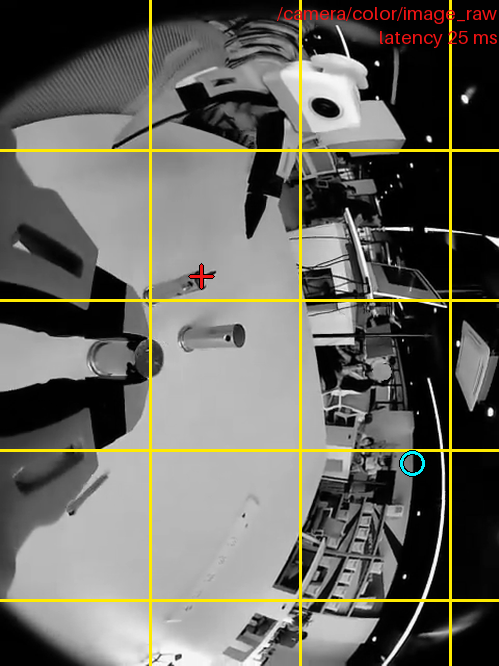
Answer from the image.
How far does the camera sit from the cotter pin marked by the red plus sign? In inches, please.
5.9

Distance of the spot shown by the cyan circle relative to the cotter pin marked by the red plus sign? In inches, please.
240.5

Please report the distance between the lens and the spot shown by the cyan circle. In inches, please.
141.5

